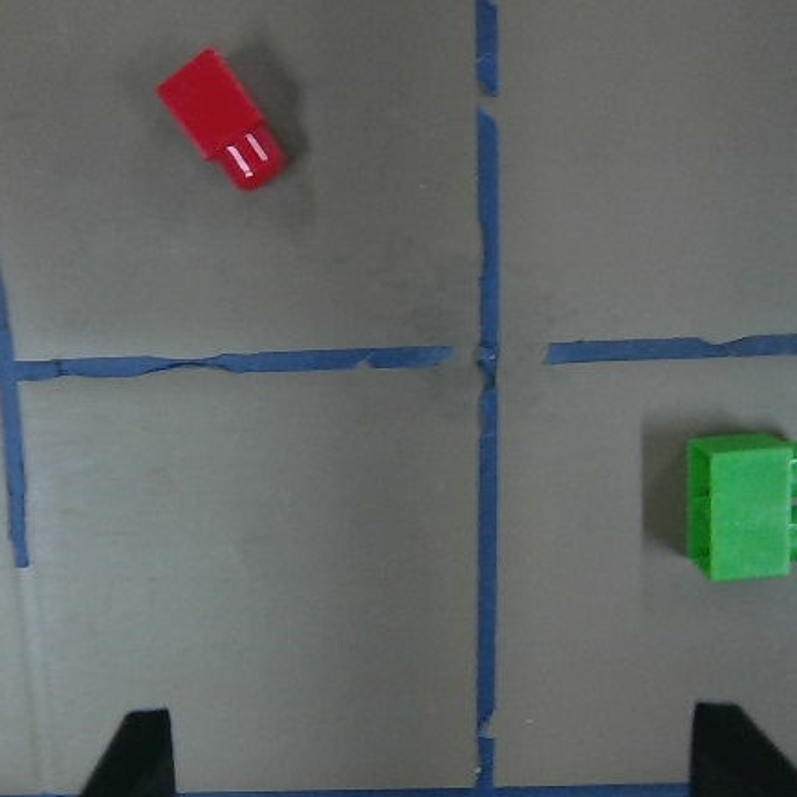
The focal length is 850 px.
To face the green block located at (746, 479) head-on, the hand should translate 163 millimeters right and 5 millimeters up.
Along the tool axis, the green block located at (746, 479) sits beyond the tool tip by 234 millimeters.
